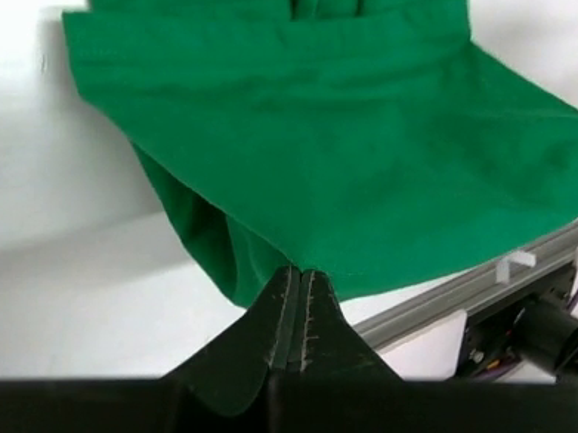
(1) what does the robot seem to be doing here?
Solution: it seems to be handling or folding a piece of green fabric.
(2) In this picture, how far from the camera is the spot at pixel [247, 82]? (Unit: centimetres)
Solution: 27.7
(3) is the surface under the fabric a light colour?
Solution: yes, it's white
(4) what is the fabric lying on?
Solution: a white surface
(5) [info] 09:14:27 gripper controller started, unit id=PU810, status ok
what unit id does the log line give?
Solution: PU810
(6) distance from camera to the spot at [334, 138]? (Unit: centimetres)
Solution: 27.2
(7) Estimate depth: the spot at pixel [575, 9]. (Unit: centimetres)
Solution: 44.3
(8) The spot at pixel [249, 28]: less than 12 centimetres from camera? (yes/no)
Solution: No
